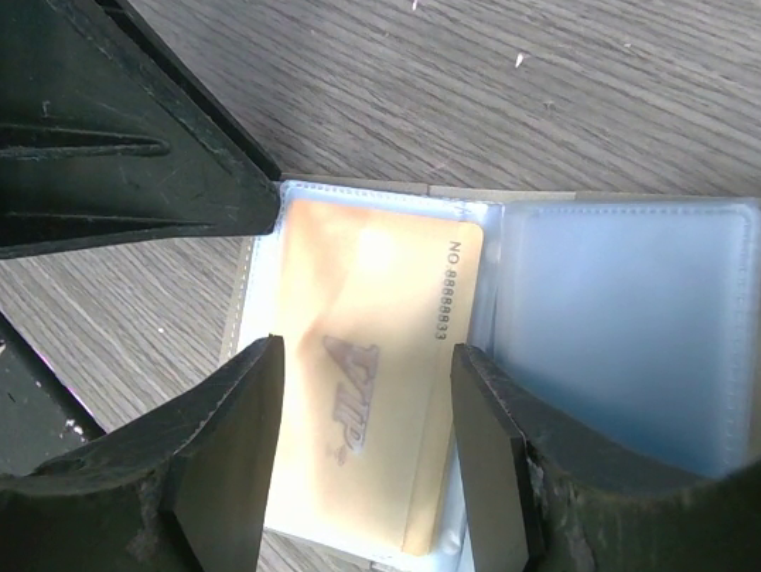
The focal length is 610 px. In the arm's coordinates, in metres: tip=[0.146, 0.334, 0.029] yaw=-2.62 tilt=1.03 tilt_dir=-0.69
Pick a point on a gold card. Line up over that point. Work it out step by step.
Gold card: at (381, 265)
Going straight down, the gripper lands at: (373, 356)
Error right in the picture ≈ 0.003 m
Error up in the picture ≈ 0.023 m
Picture right, in the arm's axes = (cos(yaw), sin(yaw)) = (cos(-2.62), sin(-2.62)) = (-0.867, -0.498)
Picture up, in the arm's axes = (-sin(yaw), cos(yaw)) = (0.498, -0.867)
Move = error right * picture right + error up * picture up = 0.003 * (-0.867, -0.498) + 0.023 * (0.498, -0.867) = (0.009, -0.021) m
New position = tip + move = (0.146, 0.334) + (0.009, -0.021) = (0.155, 0.313) m
Distance to move = sqrt(0.009^2 + (-0.021)^2) = 0.023 m
Already lined up (within 0.02 m)? 0.023 >= 0.02, so no
